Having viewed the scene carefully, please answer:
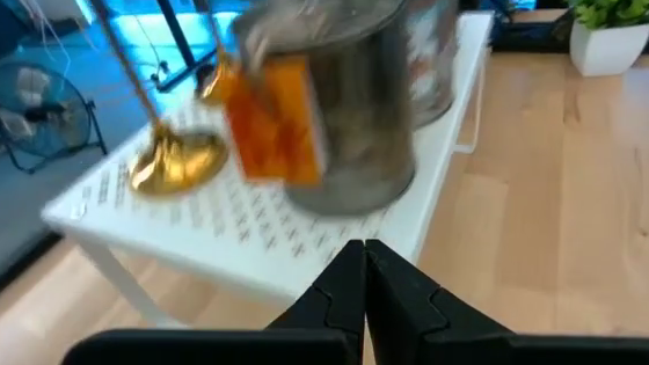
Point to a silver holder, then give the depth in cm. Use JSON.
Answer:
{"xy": [336, 93], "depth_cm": 14.2}

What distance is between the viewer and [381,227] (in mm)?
183

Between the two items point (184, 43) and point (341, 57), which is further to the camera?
point (184, 43)

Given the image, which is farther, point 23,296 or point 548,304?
point 23,296

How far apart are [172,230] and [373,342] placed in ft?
0.50

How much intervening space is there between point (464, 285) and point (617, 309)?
0.11m

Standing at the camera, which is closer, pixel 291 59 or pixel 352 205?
pixel 291 59

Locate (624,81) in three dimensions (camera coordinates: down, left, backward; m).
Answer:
(-0.133, -0.395, -0.490)

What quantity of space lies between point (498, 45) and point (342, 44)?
22.35 inches

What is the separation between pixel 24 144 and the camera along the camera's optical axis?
7.732 feet

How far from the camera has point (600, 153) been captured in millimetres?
403

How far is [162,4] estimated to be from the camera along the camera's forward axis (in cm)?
283.3

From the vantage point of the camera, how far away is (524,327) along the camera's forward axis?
0.29 meters

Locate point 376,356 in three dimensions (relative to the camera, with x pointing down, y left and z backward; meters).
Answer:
(0.041, -0.012, -0.087)

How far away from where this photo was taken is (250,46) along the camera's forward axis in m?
0.14

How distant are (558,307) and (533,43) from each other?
0.45 meters

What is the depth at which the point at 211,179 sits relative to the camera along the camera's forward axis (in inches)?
9.25

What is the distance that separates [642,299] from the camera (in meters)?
0.28
